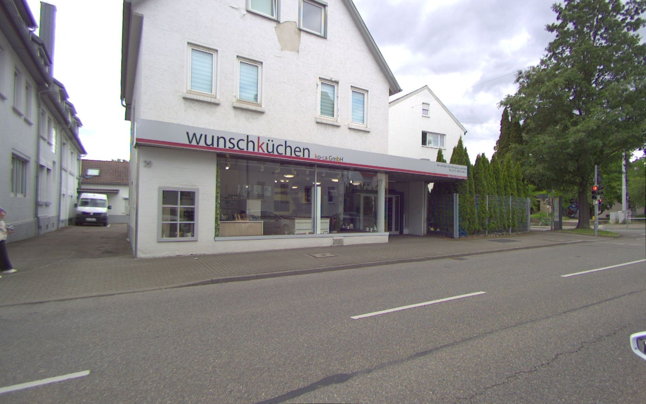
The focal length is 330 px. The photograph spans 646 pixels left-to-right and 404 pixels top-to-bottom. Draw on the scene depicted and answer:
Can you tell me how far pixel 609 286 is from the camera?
6.36 m

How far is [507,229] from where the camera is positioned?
19.0 m

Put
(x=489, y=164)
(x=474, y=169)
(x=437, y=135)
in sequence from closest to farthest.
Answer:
(x=474, y=169) < (x=489, y=164) < (x=437, y=135)

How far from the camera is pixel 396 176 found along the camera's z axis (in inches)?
669

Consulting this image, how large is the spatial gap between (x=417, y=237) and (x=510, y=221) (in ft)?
25.8

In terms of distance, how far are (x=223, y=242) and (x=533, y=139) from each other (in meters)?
22.3

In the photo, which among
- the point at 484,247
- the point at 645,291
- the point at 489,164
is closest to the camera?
the point at 645,291

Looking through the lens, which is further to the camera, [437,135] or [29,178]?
[437,135]

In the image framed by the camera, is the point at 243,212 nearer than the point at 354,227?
Yes

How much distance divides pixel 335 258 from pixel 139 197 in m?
5.65

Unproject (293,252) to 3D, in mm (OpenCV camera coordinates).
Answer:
(-979, 1428, 10281)

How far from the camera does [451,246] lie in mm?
12512

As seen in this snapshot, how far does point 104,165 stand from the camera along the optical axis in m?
34.5

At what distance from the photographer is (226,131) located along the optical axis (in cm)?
976

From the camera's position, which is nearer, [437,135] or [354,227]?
[354,227]

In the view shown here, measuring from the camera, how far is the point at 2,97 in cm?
1055

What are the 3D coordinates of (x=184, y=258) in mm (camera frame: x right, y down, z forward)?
(-3834, 1406, 9000)

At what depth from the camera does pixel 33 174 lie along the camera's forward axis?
14590 mm

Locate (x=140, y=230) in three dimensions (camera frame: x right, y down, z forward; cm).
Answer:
(-504, 68, 905)

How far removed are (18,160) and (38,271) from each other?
9.27 m

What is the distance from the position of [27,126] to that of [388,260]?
1539 centimetres

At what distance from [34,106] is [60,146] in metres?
8.79

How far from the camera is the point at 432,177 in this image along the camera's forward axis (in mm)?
17111
